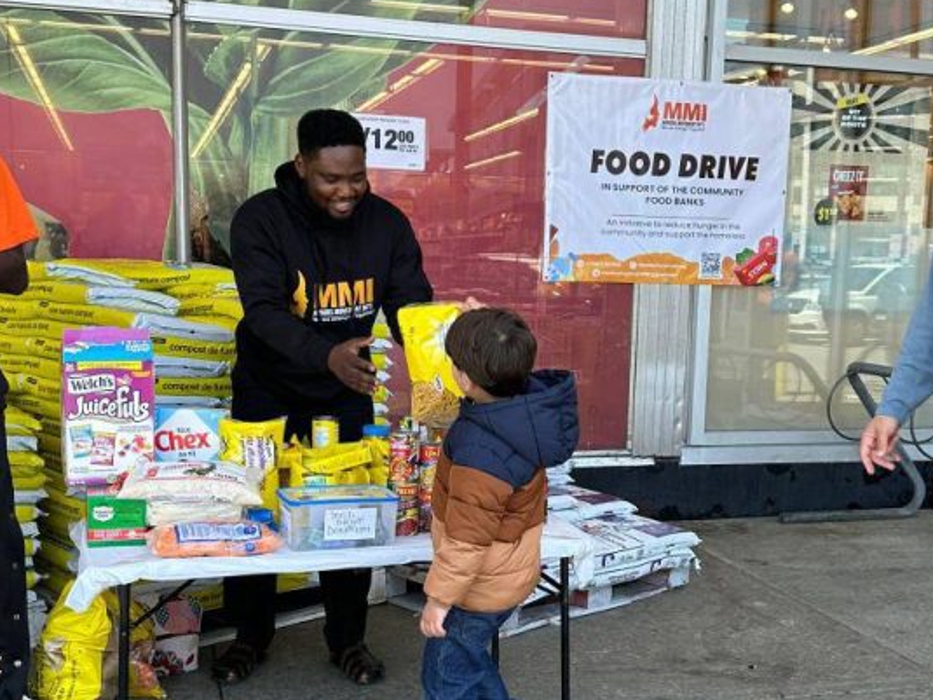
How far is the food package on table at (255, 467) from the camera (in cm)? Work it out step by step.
Edge pixels: (274, 420), (274, 513)
Actual span ≈ 26.7 cm
Apparent span = 513 - 420 = 93 px
Focal length ≈ 1190 px
Distance = focal length · actual span / apparent span = 1190 · 26.7 / 93 = 341.6 cm
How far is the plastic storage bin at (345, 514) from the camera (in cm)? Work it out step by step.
Edge pixels: (280, 521), (397, 514)
Actual span ≈ 31.8 cm
Apparent span = √((397 - 280)² + (521 - 514)²) = 117 px
Distance = focal length · actual span / apparent span = 1190 · 31.8 / 117 = 323.4 cm
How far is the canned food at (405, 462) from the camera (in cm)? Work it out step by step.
Edge pixels: (402, 432), (400, 493)
Actual span ≈ 18.2 cm
Apparent span = √((402 - 400)² + (493 - 432)²) = 61 px
Distance = focal length · actual span / apparent span = 1190 · 18.2 / 61 = 355.0 cm
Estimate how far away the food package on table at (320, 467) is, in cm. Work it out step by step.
Edge pixels: (278, 466), (374, 462)
Actual span ≈ 28.2 cm
Apparent span = √((374 - 278)² + (466 - 462)²) = 96 px
Distance = focal length · actual span / apparent span = 1190 · 28.2 / 96 = 349.6 cm
